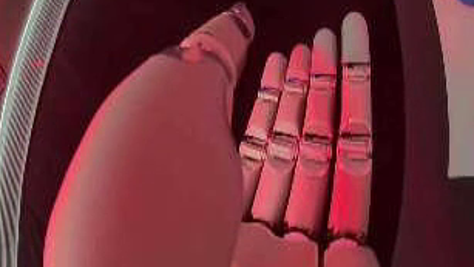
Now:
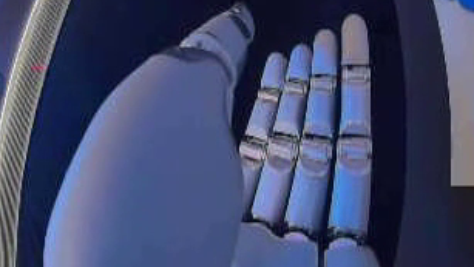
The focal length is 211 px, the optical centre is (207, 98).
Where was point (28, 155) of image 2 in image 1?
[29, 152]
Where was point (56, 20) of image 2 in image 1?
[56, 18]
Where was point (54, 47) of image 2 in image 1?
[55, 44]
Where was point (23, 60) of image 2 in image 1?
[24, 58]
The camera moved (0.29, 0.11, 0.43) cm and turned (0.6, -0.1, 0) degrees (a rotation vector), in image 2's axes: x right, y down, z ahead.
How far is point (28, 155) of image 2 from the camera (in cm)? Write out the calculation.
Same point in image 1: (29, 152)
Lens distortion: too large to triangulate
Depth by eye ≈ 109.4 cm
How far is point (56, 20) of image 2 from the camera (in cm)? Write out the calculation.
Same point in image 1: (56, 18)
Lens distortion: too large to triangulate
Depth by eye ≈ 127.9 cm
